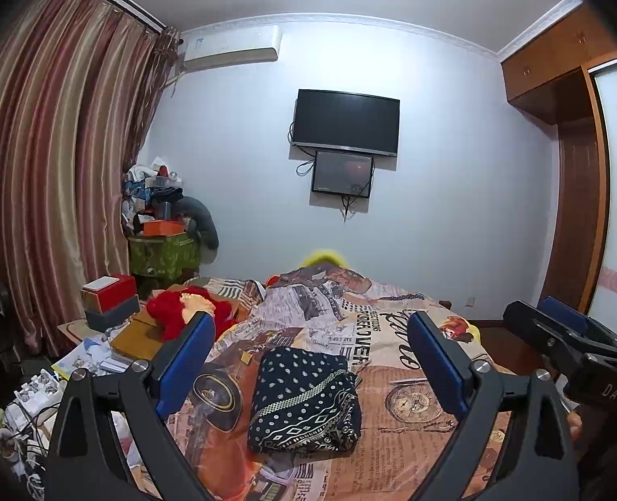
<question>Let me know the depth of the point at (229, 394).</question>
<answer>0.40 m.</answer>
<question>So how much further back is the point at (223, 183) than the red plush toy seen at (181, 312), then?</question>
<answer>1.10 m.</answer>
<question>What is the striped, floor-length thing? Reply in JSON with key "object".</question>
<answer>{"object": "curtain"}</answer>
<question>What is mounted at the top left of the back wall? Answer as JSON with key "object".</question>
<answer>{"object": "air conditioner"}</answer>
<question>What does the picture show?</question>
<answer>A cluttered bedroom with a bed under a printed cover, a folded dark patterned cloth on it, two screens on the wall, and black and blue gripper fingers in the foreground.</answer>
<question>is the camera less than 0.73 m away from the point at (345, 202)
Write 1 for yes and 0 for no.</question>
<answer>0</answer>
